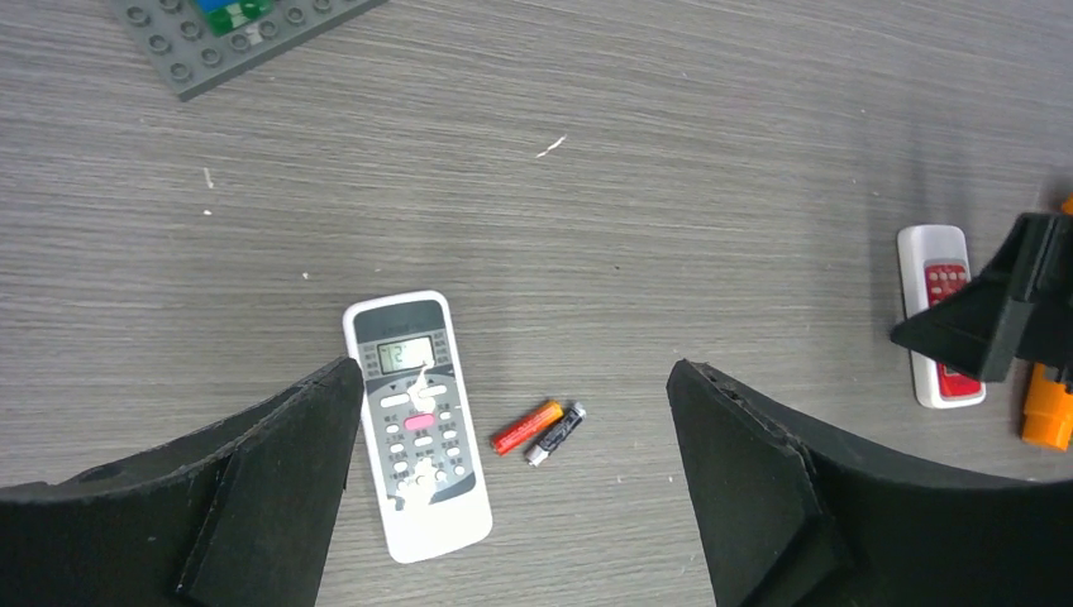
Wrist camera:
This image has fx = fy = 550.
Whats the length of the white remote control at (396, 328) My estimate is 5.2 inches.
